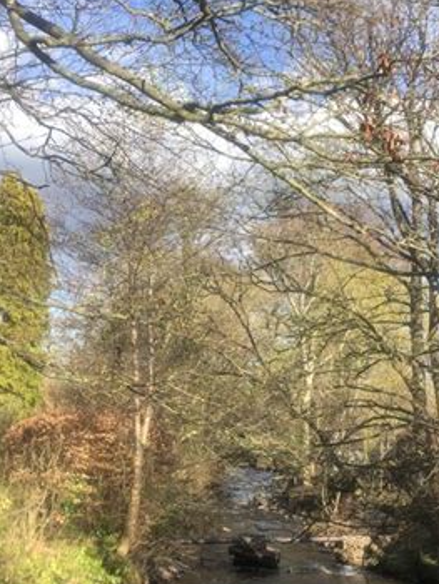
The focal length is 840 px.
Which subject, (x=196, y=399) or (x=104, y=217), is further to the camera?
(x=104, y=217)

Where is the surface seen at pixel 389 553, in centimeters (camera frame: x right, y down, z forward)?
(343, 526, 1665)

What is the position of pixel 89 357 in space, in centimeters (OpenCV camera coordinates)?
(-181, 92, 1151)

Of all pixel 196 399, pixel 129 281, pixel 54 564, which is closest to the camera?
pixel 196 399

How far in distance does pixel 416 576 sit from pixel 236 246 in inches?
308

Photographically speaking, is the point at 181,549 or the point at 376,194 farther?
the point at 181,549

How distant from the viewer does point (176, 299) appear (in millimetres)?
12217

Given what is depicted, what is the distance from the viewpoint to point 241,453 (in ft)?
37.1

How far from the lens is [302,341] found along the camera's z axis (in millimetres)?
9002

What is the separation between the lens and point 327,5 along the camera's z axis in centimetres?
437

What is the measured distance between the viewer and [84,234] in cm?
1346

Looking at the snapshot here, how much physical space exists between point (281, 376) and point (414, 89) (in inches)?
147

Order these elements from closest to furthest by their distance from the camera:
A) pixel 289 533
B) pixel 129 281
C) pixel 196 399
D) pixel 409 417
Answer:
pixel 196 399, pixel 409 417, pixel 129 281, pixel 289 533

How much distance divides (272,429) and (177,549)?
5.88 m

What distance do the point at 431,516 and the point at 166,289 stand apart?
5.28 metres

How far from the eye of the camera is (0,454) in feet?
48.6

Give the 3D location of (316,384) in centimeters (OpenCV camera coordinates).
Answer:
(137, 132, 1186)

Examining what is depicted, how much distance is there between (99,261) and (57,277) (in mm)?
6950

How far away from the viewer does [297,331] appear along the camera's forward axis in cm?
901

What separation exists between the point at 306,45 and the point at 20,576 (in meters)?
5.42

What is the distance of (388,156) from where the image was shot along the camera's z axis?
4.13 metres

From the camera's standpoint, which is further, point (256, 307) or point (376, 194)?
point (256, 307)

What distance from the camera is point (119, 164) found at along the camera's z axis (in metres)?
5.76
